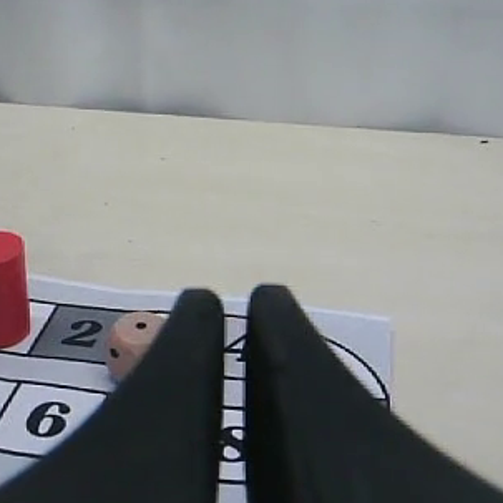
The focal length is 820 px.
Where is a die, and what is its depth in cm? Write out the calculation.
Position in the image: (135, 331)
Edges: (109, 369), (147, 313)
Span in pixels = √((147 - 109)² + (369 - 313)²) = 68 px
True span ≈ 3.4 cm
Depth = focal length × true span / span in pixels = 820 × 3.4 / 68 = 41.0 cm
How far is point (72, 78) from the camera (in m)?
0.756
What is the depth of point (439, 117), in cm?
72.0
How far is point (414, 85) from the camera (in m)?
0.710
